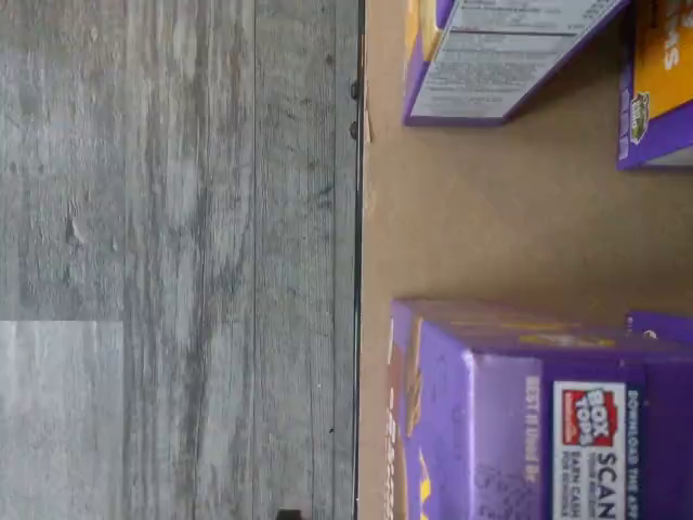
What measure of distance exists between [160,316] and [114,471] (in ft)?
0.310

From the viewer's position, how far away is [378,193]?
317mm

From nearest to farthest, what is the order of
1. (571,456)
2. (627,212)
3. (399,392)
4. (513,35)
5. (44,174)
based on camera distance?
1. (571,456)
2. (513,35)
3. (399,392)
4. (627,212)
5. (44,174)

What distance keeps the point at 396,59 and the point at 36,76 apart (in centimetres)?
21.7

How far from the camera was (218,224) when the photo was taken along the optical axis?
1.264 feet

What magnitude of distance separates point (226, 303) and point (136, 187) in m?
0.086

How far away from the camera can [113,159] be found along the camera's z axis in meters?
0.383

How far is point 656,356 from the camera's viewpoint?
0.389ft

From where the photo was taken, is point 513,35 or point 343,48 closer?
point 513,35

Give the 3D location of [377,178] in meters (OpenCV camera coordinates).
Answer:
(0.011, -0.045, 0.317)

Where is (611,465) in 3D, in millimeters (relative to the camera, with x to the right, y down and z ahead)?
(44, 34, 114)

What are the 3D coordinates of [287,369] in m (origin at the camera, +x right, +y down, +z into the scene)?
(-0.041, 0.058, 0.387)

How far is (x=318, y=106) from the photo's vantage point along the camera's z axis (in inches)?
15.17

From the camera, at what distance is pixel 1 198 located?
38.3 centimetres

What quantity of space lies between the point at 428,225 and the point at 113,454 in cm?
23.0

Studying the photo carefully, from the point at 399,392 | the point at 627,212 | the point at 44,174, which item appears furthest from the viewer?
the point at 44,174

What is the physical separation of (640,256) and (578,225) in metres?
0.033

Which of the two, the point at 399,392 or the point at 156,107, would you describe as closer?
the point at 399,392

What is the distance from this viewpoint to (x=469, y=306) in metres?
0.254

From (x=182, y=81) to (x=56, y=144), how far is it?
82 millimetres

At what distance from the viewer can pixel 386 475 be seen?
0.312 m

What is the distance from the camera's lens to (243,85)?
1.261 feet
